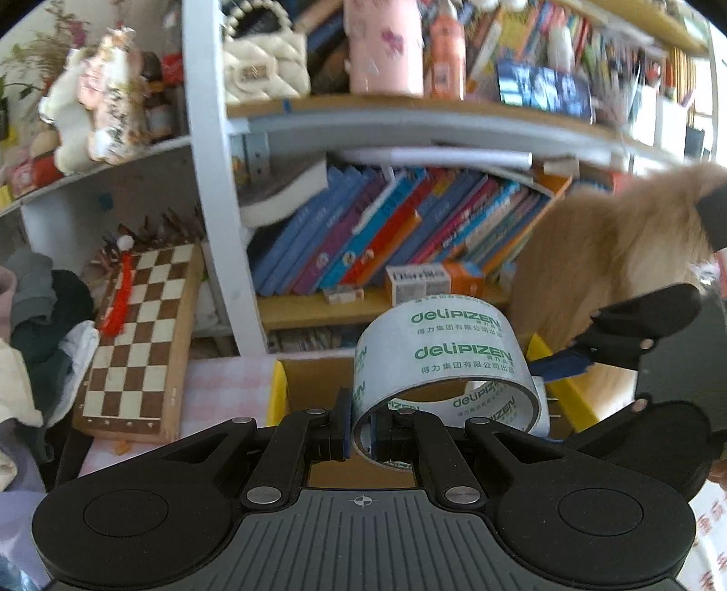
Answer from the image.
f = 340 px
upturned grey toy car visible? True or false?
false
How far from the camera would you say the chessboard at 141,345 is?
~343 mm
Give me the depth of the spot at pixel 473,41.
~349 mm
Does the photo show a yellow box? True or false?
true
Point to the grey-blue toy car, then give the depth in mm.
not found
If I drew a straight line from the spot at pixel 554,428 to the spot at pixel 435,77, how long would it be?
~402 mm
